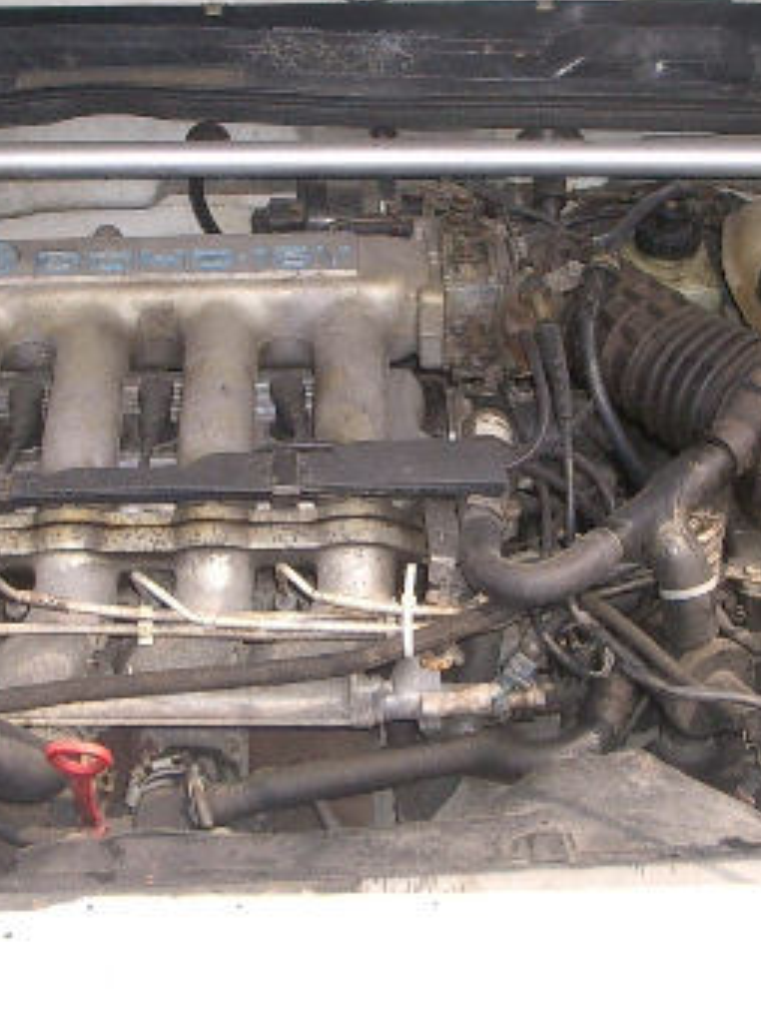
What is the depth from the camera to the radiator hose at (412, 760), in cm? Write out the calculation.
Edges: (196, 825), (637, 704)
Real size across the view: about 30.3 cm
Size in the image = sqrt((637 - 196)^2 + (825 - 704)^2) = 457 px
Focal length: about 1940 px
Depth = focal length * real size / size in the image = 1940 * 30.3 / 457 = 128.6 cm
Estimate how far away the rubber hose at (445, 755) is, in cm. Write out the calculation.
Edges: (193, 822), (636, 702)
Real size across the view: about 30.4 cm
Size in the image = sqrt((636 - 193)^2 + (822 - 702)^2) = 459 px
Depth = focal length * real size / size in the image = 1940 * 30.4 / 459 = 128.5 cm
